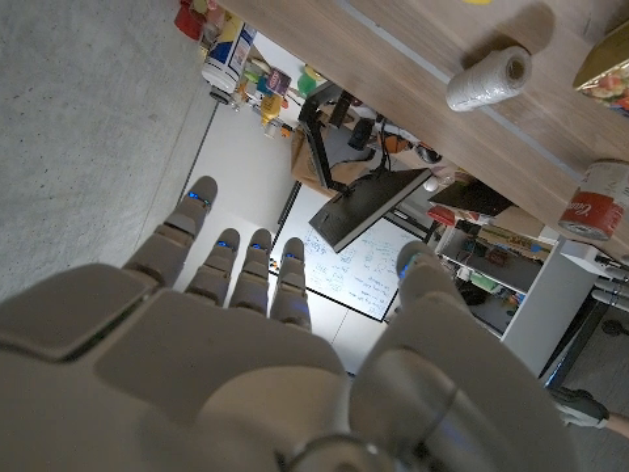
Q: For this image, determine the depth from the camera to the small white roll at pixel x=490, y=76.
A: About 352 millimeters.
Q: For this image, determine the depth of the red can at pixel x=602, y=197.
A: About 457 millimeters.
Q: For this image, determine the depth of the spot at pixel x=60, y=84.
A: About 536 millimeters.
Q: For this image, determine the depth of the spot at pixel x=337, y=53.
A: About 556 millimeters.
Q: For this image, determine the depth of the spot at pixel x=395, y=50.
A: About 466 millimeters.
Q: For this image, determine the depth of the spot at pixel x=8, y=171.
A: About 493 millimeters.
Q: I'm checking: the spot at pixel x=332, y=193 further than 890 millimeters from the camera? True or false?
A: True.
